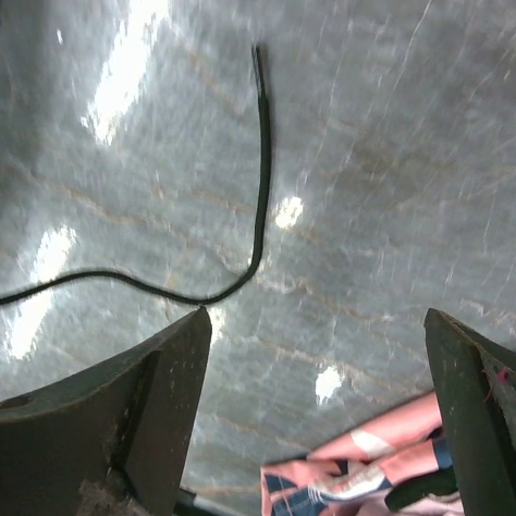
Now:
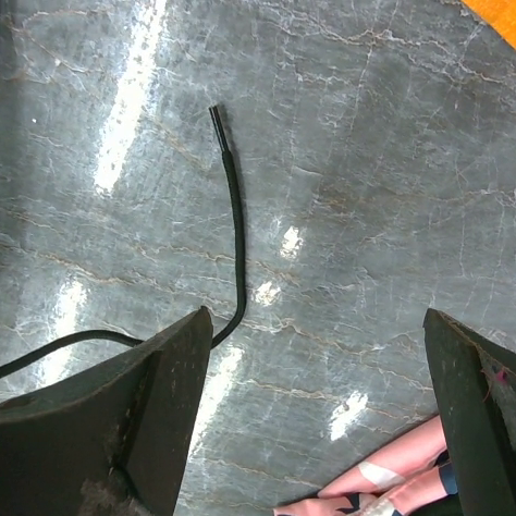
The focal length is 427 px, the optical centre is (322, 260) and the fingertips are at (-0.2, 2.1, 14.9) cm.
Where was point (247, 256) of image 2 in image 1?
[268, 210]
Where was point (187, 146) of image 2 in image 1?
[221, 84]
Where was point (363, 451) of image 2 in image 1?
[356, 419]
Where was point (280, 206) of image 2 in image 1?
[310, 160]
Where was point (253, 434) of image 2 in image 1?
[249, 393]
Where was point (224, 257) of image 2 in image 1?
[245, 207]
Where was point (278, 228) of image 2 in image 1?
[304, 182]
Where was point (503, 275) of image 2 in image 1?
out of view
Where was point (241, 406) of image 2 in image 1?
[241, 363]
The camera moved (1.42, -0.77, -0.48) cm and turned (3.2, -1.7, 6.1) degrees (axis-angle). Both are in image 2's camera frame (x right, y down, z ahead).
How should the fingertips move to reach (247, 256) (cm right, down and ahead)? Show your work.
Same point in image 1: (268, 210)
Lens distortion: small
With the camera's turn undone = (268, 210) rotated by (-3.2, 1.7, -6.1) degrees = (277, 239)
Parallax in x = 277 - 247 = 30 px
Pixels from centre = 277 - 322 = -45 px
Depth = (focal length * move right - pixels from centre * move ahead) / parallax = (427 * 1.42 - (-45) * (-0.48)) / 30 = (606.34 - 21.6) / 30 = 584.74 / 30 = 19.5 cm
Right of the camera = (x - centre x) * depth / focal length = (247 - 322) * 19.5 / 427 = -3.4 cm
Down from the camera = (y - centre y) * depth / focal length = (256 - 260) * 19.5 / 427 = -0.2 cm
From the fingertips = (right, down, depth) - fingertips = (-3.4, -0.2, 19.5) - (-0.2, 2.1, 14.9) = (-3.2, -2.3, 4.6) cm
Would the fingertips close on that exact spot? no
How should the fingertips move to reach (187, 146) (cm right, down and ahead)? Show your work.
Same point in image 1: (221, 84)
Lens distortion: small
With the camera's turn undone = (221, 84) rotated by (-3.2, 1.7, -6.1) degrees = (220, 123)
Parallax in x = 220 - 187 = 33 px
Pixels from centre = 220 - 322 = -102 px
Depth = (focal length * move right - pixels from centre * move ahead) / parallax = (427 * 1.42 - (-102) * (-0.48)) / 33 = (606.34 - 48.96) / 33 = 557.38 / 33 = 16.9 cm
Right of the camera = (x - centre x) * depth / focal length = (187 - 322) * 16.9 / 427 = -5.3 cm
Down from the camera = (y - centre y) * depth / focal length = (146 - 260) * 16.9 / 427 = -4.5 cm
From the fingertips = (right, down, depth) - fingertips = (-5.3, -4.5, 16.9) - (-0.2, 2.1, 14.9) = (-5.1, -6.6, 2.0) cm
Would the fingertips close on that exact spot? no
